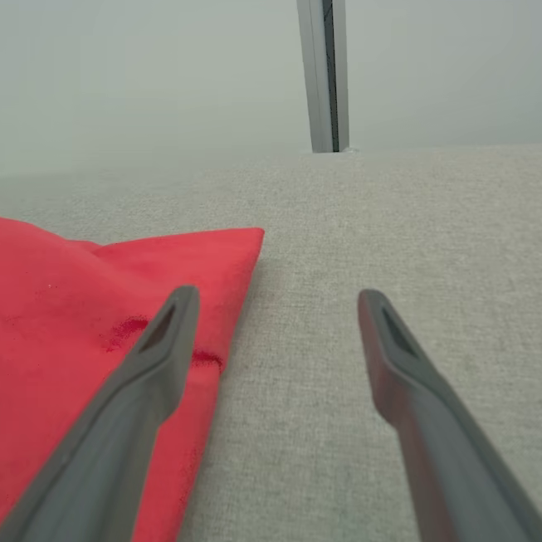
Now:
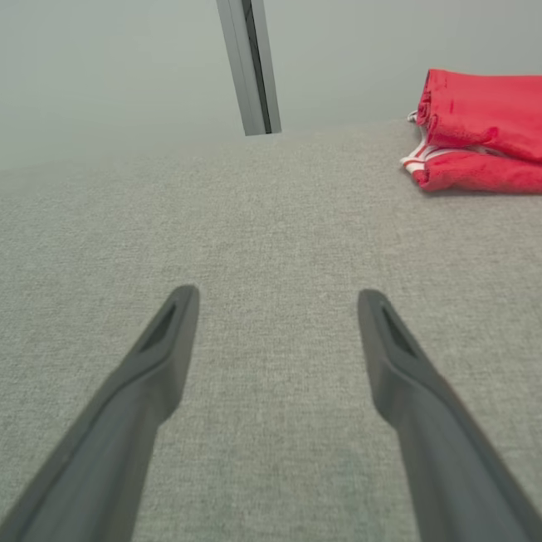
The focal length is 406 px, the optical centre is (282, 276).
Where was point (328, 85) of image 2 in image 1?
[402, 103]
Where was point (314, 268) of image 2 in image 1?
[419, 310]
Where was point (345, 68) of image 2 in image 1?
[423, 87]
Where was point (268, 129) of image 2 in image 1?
[336, 143]
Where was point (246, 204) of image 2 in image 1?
[337, 230]
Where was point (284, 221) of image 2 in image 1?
[381, 253]
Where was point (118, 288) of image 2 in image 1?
hidden
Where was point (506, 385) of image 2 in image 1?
out of view
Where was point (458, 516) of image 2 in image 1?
on the gripper
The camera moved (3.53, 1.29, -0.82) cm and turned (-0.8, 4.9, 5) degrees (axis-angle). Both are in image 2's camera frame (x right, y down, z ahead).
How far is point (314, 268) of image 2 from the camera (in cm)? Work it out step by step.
Same point in image 1: (419, 310)
Lens distortion: small
Corrected for the turn = (419, 310) rotated by (0.8, -4.9, -5) degrees = (383, 293)
Shift in x = 383 - 314 = 69 px
Pixels from centre = 383 - 282 = 101 px
Depth = (focal length * move right - pixels from centre * move ahead) / shift = (406 * 3.53 - 101 * (-0.82)) / 69 = (1433.18 - (-82.82)) / 69 = 1516 / 69 = 22.0 cm
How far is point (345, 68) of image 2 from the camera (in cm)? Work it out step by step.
Same point in image 1: (423, 87)
Lens distortion: small
Corrected for the turn = (423, 87) rotated by (0.8, -4.9, -5) degrees = (369, 75)
Shift in x = 369 - 345 = 24 px
Pixels from centre = 369 - 282 = 87 px
Depth = (focal length * move right - pixels from centre * move ahead) / shift = (406 * 3.53 - 87 * (-0.82)) / 24 = (1433.18 - (-71.34)) / 24 = 1504.52 / 24 = 62.7 cm
